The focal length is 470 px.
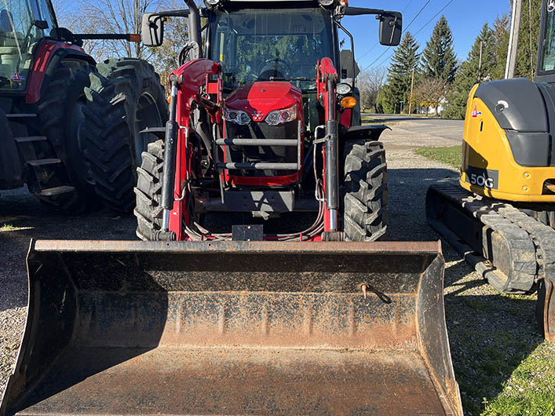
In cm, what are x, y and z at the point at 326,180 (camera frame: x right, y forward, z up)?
(37, 355, 21)

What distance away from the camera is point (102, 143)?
5.43 metres

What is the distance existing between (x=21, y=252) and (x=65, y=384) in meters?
2.93

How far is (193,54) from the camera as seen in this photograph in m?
4.25

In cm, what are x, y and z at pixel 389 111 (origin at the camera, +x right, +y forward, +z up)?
(1429, 5947, 1223)

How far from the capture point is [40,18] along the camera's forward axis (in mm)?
6149

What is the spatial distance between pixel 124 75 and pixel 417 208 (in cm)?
455

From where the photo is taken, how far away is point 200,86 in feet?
12.8

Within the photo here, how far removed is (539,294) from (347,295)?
4.75 ft

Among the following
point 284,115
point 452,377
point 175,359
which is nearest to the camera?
point 452,377

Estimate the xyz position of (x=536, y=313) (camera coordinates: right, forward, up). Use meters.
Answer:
(1.89, 3.37, -0.77)

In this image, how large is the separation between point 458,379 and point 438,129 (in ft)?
83.2

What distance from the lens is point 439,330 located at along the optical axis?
2.64 meters

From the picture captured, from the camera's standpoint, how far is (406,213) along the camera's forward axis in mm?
6824

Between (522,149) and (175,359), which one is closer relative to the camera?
(175,359)

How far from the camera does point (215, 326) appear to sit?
2.99m

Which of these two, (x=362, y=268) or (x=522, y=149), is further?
(x=522, y=149)

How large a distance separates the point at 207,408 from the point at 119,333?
36.9 inches

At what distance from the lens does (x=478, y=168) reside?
465 centimetres

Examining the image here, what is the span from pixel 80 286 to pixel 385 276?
1991mm

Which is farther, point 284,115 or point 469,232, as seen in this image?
point 469,232

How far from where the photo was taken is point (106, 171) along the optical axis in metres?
5.47

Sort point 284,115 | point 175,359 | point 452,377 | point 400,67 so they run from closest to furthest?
point 452,377 → point 175,359 → point 284,115 → point 400,67
